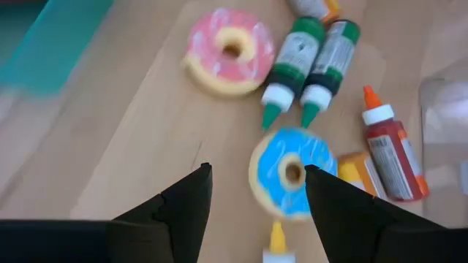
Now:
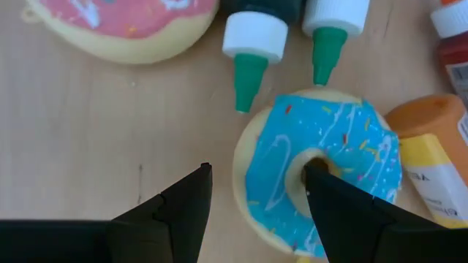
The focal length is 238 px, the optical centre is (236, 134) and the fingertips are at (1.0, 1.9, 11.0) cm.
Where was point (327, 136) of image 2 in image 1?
[302, 149]
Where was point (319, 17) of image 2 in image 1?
[308, 97]
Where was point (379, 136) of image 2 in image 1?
[327, 157]
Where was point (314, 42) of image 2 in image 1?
[303, 109]
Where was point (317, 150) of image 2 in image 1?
[297, 155]
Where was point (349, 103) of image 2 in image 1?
[315, 138]
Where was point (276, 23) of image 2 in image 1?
[288, 94]
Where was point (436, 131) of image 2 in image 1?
[356, 164]
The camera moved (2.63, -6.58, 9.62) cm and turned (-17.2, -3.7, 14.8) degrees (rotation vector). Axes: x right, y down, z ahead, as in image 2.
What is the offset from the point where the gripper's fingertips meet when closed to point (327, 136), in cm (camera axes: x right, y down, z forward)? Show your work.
Same point in image 1: (302, 149)
Lens distortion: small
With the camera's turn undone = (302, 149) rotated by (17.2, 3.7, -14.8) degrees = (314, 56)
Parallax in y = 56 − 136 = -80 px
Pixels from centre = 56 − 134 = -78 px
Depth = (focal length × move down − pixels from centre × move ahead) ÷ parallax = (238 × (-6.58) − (-78) × 9.62) ÷ (-80) = (-1566.04 − (-750.36)) ÷ (-80) = -815.68 ÷ (-80) = 10.2 cm
Right of the camera = (x − centre x) × depth ÷ focal length = (327 − 236) × 10.2 ÷ 238 = 3.9 cm
Down from the camera = (y − centre y) × depth ÷ focal length = (136 − 134) × 10.2 ÷ 238 = 0.1 cm
Offset = (right, down, depth) − fingertips = (3.9, 0.1, 10.2) − (1.0, 1.9, 11.0) = (2.9, -1.8, -0.8) cm
Between the fingers? no
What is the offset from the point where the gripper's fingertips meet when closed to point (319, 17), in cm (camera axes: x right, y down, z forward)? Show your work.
Same point in image 1: (308, 97)
Lens distortion: small
With the camera's turn undone = (308, 97) rotated by (17.2, 3.7, -14.8) degrees = (311, -6)
Parallax in y = -6 − 17 = -23 px
Pixels from centre = -6 − 134 = -140 px
Depth = (focal length × move down − pixels from centre × move ahead) ÷ parallax = (238 × (-6.58) − (-140) × 9.62) ÷ (-23) = (-1566.04 − (-1346.8)) ÷ (-23) = -219.24 ÷ (-23) = 9.5 cm
Right of the camera = (x − centre x) × depth ÷ focal length = (319 − 236) × 9.5 ÷ 238 = 3.3 cm
Down from the camera = (y − centre y) × depth ÷ focal length = (17 − 134) × 9.5 ÷ 238 = -4.7 cm
Offset = (right, down, depth) − fingertips = (3.3, -4.7, 9.5) − (1.0, 1.9, 11.0) = (2.3, -6.6, -1.5) cm
Between the fingers? no
